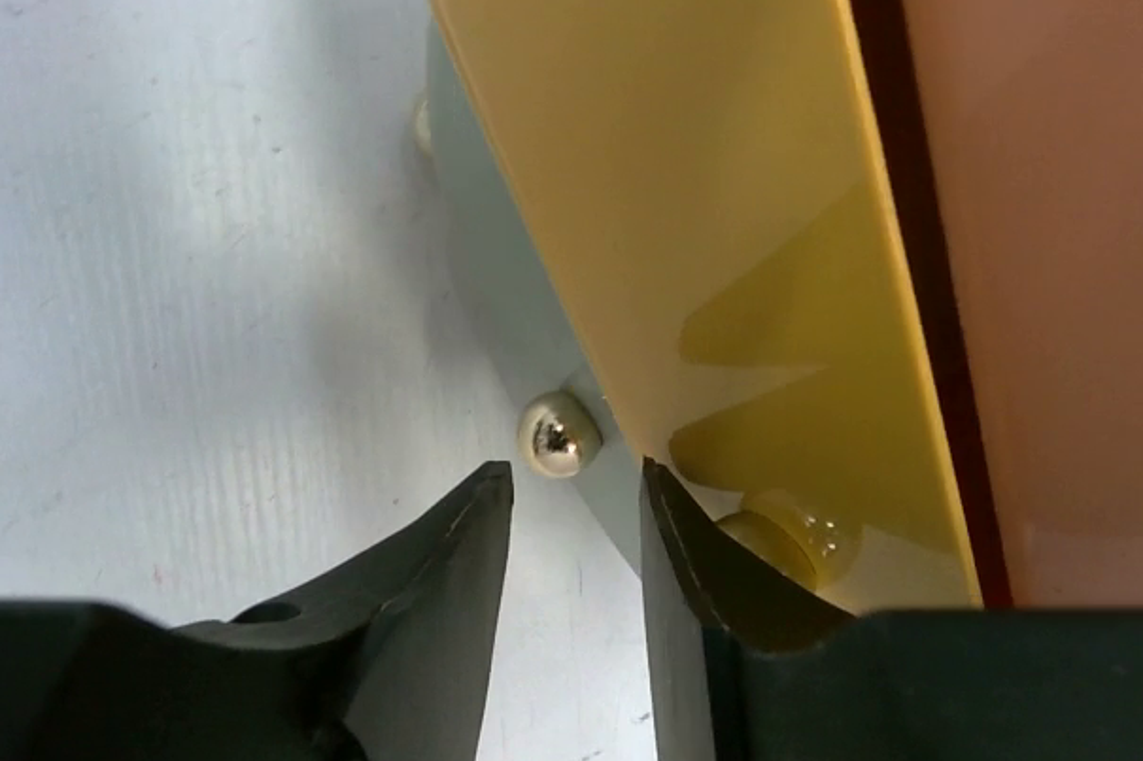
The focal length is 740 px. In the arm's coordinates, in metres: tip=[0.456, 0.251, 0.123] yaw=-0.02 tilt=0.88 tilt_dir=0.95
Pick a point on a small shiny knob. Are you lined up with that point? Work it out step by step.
Small shiny knob: pixel (560, 437)
Where the gripper would land, going straight down: (403, 396)
Error right in the image ≈ 0.019 m
Error up in the image ≈ -0.002 m
Image right, in the arm's axes = (cos(yaw), sin(yaw)) = (cos(-0.02), sin(-0.02)) = (1.000, -0.020)
Image up, in the arm's axes = (-sin(yaw), cos(yaw)) = (0.020, 1.000)
Move = error right * image right + error up * image up = 0.019 * (1.000, -0.020) + (-0.002) * (0.020, 1.000) = (0.019, -0.002) m
Goal = tip + move = (0.456, 0.251) + (0.019, -0.002) = (0.475, 0.249) m
Length of the move = sqrt(0.019^2 + (-0.002)^2) = 0.019 m
Lined up (within 0.02 m)? 0.019 < 0.02, so yes
